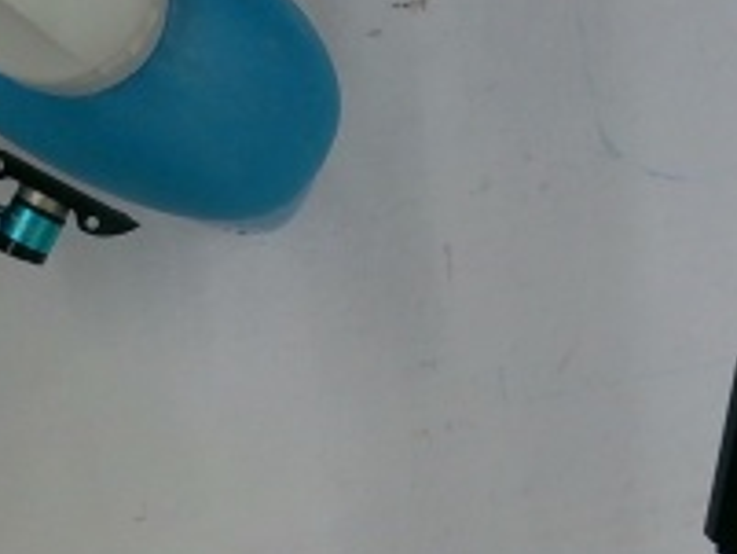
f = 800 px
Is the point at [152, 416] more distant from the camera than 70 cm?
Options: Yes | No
No
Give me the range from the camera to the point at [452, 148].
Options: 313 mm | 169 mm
313 mm
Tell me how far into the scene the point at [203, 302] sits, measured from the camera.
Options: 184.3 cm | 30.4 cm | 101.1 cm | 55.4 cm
30.4 cm
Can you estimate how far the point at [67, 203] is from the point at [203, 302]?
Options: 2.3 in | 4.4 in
4.4 in
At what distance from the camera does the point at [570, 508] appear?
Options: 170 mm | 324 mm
324 mm
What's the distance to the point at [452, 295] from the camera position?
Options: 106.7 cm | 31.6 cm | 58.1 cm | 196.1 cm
31.6 cm
